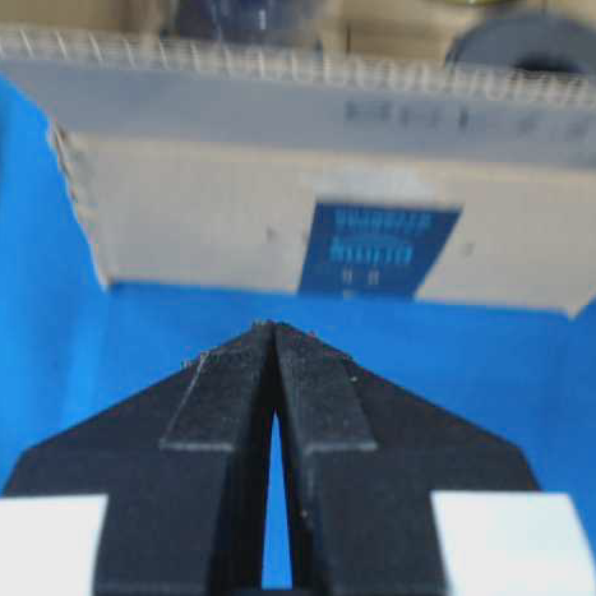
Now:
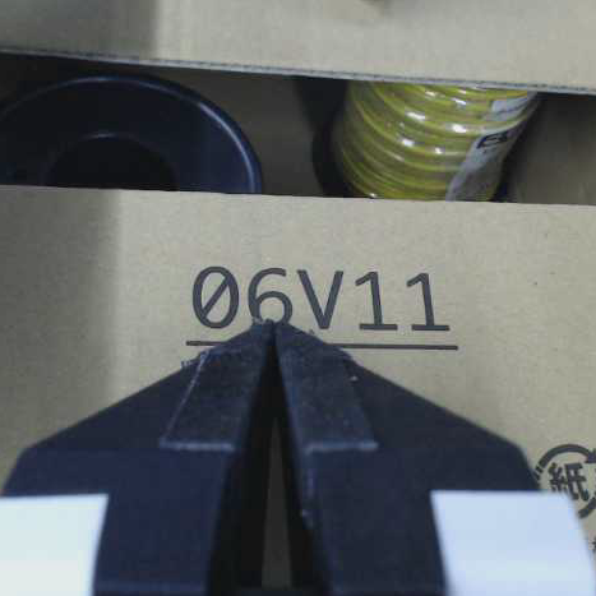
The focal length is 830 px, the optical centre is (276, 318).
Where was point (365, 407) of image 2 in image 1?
on the gripper
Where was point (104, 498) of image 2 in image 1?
on the gripper
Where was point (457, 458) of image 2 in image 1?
on the gripper
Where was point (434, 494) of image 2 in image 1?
on the gripper
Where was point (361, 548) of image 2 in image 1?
on the gripper
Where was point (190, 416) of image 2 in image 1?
on the gripper
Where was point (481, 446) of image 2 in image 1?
on the gripper
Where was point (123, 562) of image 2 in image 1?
on the gripper
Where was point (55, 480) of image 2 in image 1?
on the gripper
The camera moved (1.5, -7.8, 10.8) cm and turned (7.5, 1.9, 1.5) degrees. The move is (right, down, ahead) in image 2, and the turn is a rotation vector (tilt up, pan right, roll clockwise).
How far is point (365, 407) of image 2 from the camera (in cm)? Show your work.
Match in image 1: it moves with the camera, so can't triangulate
Depth by eye: about 11.1 cm
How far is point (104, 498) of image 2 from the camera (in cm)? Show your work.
Match in image 1: it moves with the camera, so can't triangulate
Depth by eye: about 8.4 cm
